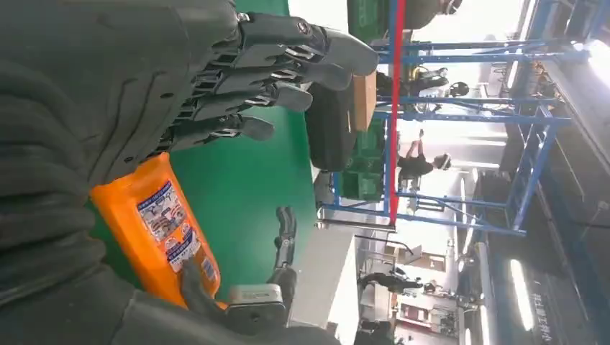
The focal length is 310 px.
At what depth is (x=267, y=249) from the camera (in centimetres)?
70.5

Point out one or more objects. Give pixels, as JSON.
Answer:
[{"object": "bottle", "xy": [161, 231]}]

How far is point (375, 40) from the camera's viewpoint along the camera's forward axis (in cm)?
234.0
